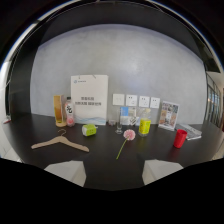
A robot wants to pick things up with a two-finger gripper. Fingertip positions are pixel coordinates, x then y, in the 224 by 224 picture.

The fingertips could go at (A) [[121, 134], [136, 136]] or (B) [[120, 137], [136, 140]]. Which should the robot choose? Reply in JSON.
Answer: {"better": "A", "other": "misses"}

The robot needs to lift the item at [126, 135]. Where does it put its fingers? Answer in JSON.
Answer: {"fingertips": [[122, 134], [136, 137]]}

